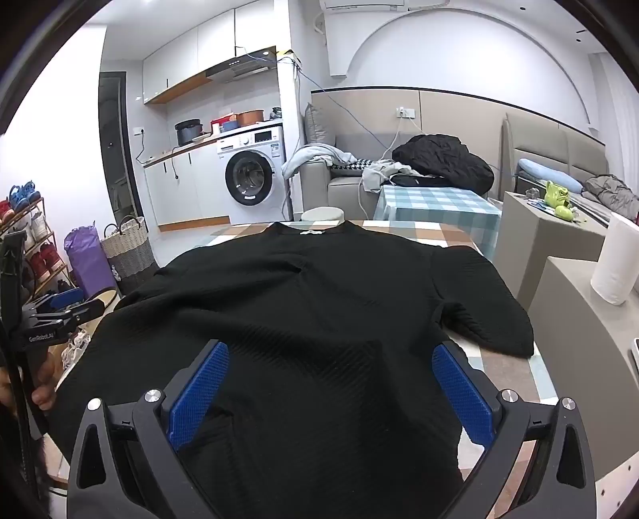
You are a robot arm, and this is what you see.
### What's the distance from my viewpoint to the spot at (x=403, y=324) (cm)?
26.7 centimetres.

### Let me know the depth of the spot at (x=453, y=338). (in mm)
250 millimetres.

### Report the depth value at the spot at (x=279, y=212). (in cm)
213.2 centimetres.

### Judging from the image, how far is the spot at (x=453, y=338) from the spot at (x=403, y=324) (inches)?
2.5 inches.

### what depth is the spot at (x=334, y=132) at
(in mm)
2075 millimetres.

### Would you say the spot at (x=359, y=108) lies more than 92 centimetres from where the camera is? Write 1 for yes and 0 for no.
1

